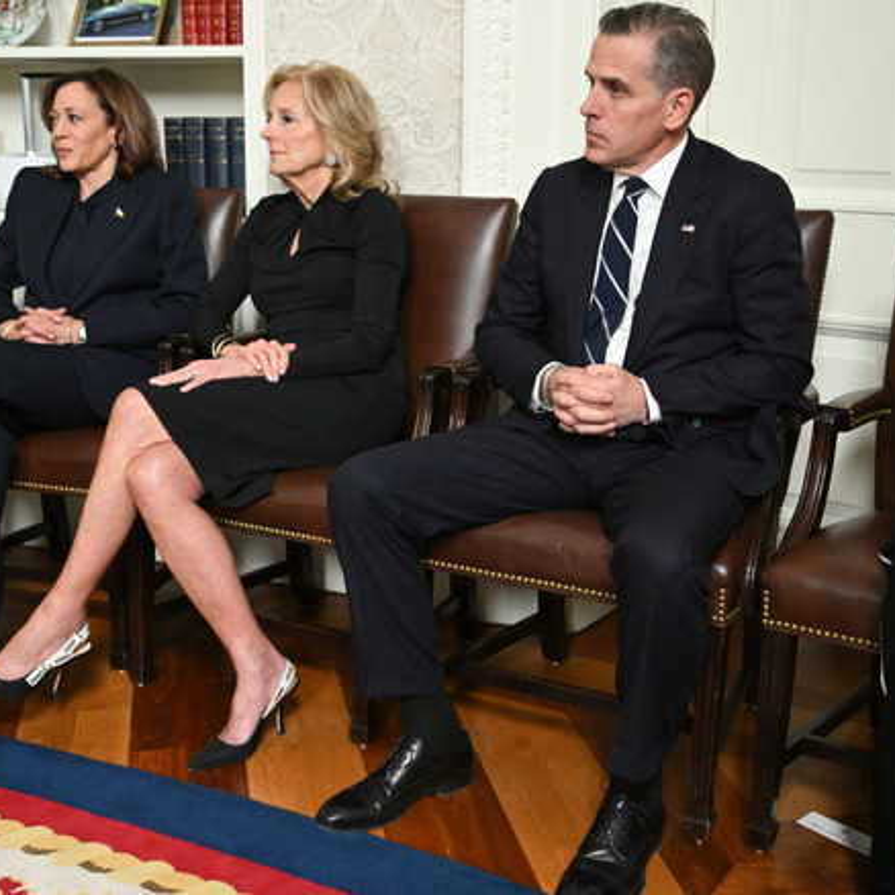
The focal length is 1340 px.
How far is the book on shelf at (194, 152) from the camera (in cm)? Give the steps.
Edge pixels: (193, 117), (198, 187)
Physical size ≈ 18.9 cm
Apparent size = √((198 − 193)² + (187 − 117)²) = 70 px
Distance = focal length × physical size / apparent size = 1340 × 18.9 / 70 = 361.8 cm
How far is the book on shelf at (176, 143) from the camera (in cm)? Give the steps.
Edge pixels: (172, 117), (176, 174)
Physical size ≈ 15.3 cm
Apparent size = √((176 − 172)² + (174 − 117)²) = 57 px
Distance = focal length × physical size / apparent size = 1340 × 15.3 / 57 = 359.7 cm
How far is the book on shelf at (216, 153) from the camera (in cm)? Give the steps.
Edge pixels: (215, 117), (218, 188)
Physical size ≈ 18.8 cm
Apparent size = √((218 − 215)² + (188 − 117)²) = 71 px
Distance = focal length × physical size / apparent size = 1340 × 18.8 / 71 = 354.8 cm
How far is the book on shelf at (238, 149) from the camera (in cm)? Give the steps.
Edge pixels: (236, 117), (237, 189)
Physical size ≈ 19.0 cm
Apparent size = √((237 − 236)² + (189 − 117)²) = 72 px
Distance = focal length × physical size / apparent size = 1340 × 19.0 / 72 = 353.6 cm
